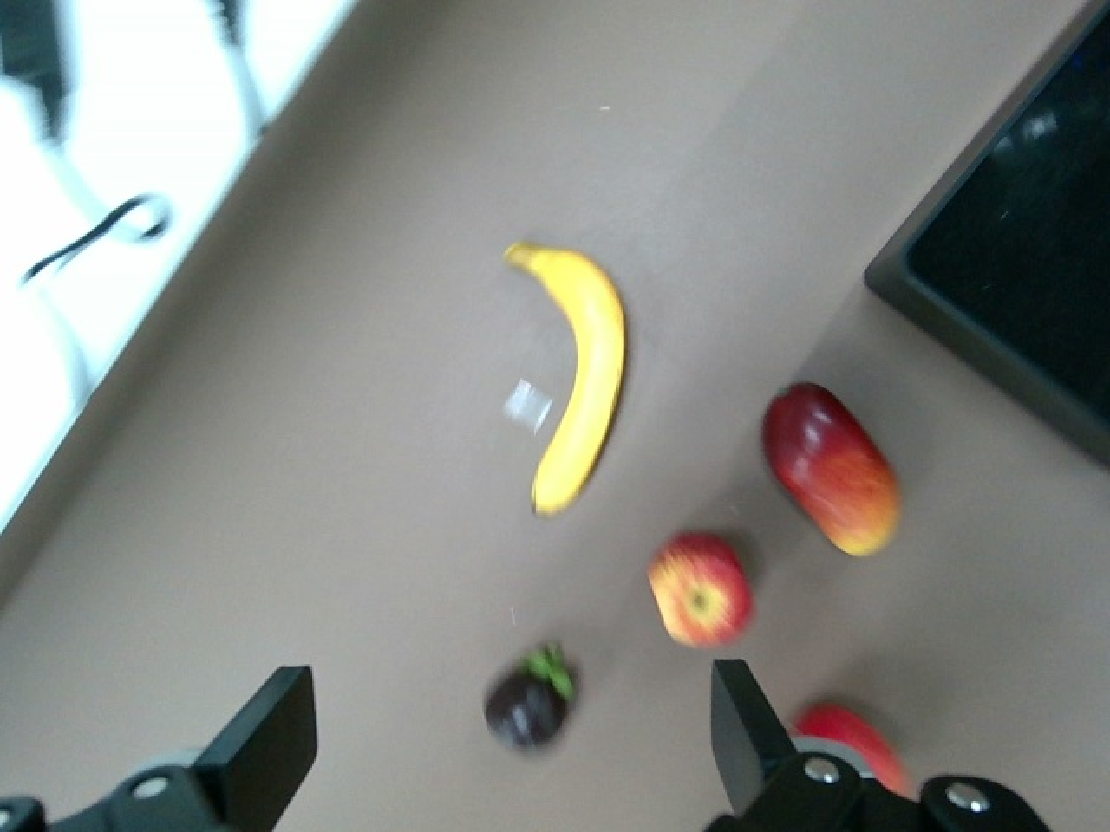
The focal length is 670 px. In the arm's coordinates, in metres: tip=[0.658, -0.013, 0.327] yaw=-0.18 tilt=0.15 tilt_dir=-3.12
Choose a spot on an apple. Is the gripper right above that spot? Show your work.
Apple: pixel (696, 576)
Where the gripper would land: (611, 454)
Offset right in the image ~ 0.058 m
Offset up in the image ~ -0.072 m
Image right, in the arm's axes = (cos(yaw), sin(yaw)) = (cos(-0.18), sin(-0.18)) = (0.984, -0.179)
Image up, in the arm's axes = (-sin(yaw), cos(yaw)) = (0.179, 0.984)
Move = offset right * image right + offset up * image up = 0.058 * (0.984, -0.179) + (-0.072) * (0.179, 0.984) = (0.044, -0.081) m
New position = tip + move = (0.658, -0.013) + (0.044, -0.081) = (0.702, -0.094) m
Length of the move = sqrt(0.044**2 + (-0.081)**2) = 0.092 m
Lined up (within 0.02 m)? 0.092 >= 0.02, so no
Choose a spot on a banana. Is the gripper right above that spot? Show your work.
Banana: pixel (573, 278)
Where the gripper would land: (611, 454)
Offset right in the image ~ -0.023 m
Offset up in the image ~ 0.126 m
Image right, in the arm's axes = (cos(yaw), sin(yaw)) = (cos(-0.18), sin(-0.18)) = (0.984, -0.179)
Image up, in the arm's axes = (-sin(yaw), cos(yaw)) = (0.179, 0.984)
Move = offset right * image right + offset up * image up = -0.023 * (0.984, -0.179) + 0.126 * (0.179, 0.984) = (0.000, 0.128) m
New position = tip + move = (0.658, -0.013) + (0.000, 0.128) = (0.658, 0.115) m
Length of the move = sqrt(0.000**2 + 0.128**2) = 0.128 m
Lined up (within 0.02 m)? 0.128 >= 0.02, so no
